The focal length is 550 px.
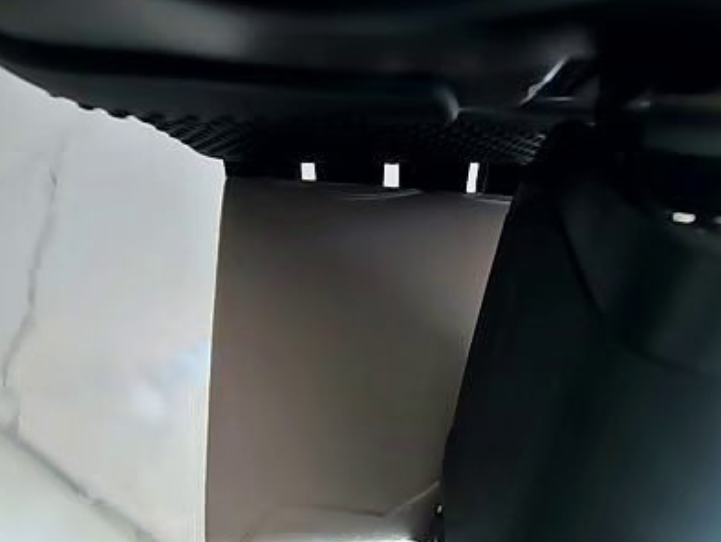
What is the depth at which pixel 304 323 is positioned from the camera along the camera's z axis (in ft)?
0.31

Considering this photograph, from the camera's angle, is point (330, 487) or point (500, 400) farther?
point (330, 487)

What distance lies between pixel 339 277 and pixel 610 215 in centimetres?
5.2

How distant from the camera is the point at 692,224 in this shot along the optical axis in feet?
0.16

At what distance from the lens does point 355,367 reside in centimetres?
9.4

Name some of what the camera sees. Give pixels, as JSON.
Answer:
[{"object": "cup", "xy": [337, 350]}]

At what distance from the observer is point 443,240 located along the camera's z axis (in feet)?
0.31

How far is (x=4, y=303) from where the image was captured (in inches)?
29.75

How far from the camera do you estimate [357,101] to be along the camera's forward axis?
57mm

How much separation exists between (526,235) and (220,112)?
37mm

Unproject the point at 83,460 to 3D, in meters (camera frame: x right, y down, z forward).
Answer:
(-0.361, 0.249, 0.761)

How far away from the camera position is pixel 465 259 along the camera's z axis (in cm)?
9.4

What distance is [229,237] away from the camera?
0.10 m

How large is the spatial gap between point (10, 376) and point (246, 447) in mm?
786

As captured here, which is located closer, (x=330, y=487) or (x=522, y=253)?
(x=522, y=253)

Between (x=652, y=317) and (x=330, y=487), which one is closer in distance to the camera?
(x=652, y=317)

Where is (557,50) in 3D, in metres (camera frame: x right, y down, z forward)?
(0.019, -0.021, 0.051)

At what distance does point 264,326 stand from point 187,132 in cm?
3.4
